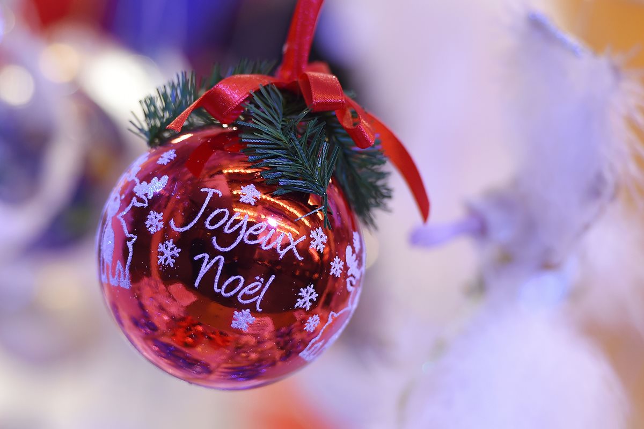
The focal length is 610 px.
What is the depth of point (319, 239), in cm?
17.5
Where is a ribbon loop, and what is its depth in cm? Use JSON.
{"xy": [321, 91], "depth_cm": 17.8}
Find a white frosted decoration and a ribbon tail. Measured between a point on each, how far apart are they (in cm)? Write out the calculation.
White frosted decoration: at (518, 379), depth ~ 25.9 cm
Ribbon tail: at (402, 165), depth ~ 20.7 cm
Difference across the image ~ 10.3 cm
Depth difference = 25.9 - 20.7 = 5.2 cm
Total distance = sqrt(difference across the image**2 + depth difference**2) = sqrt(10.3**2 + 5.2**2) = 11.5 cm
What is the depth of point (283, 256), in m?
0.17
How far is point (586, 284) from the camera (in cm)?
28.5
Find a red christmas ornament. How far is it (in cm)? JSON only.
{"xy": [225, 266], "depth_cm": 16.8}
